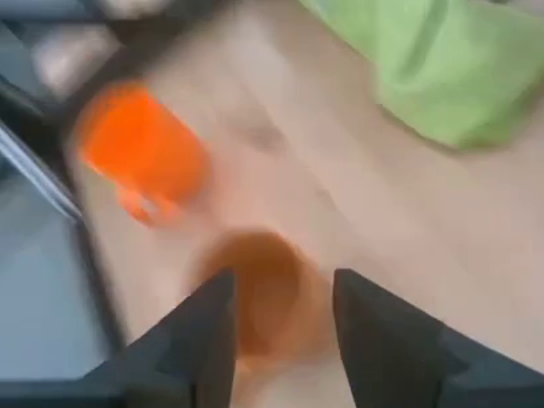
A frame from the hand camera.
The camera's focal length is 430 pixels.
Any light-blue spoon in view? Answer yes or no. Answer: No.
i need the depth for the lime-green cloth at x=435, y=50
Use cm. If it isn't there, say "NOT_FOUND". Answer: 34.8 centimeters.
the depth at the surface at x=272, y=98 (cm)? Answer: 44.1 centimeters.
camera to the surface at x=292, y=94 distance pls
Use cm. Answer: 43.2 centimeters.
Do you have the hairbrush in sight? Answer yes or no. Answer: No.
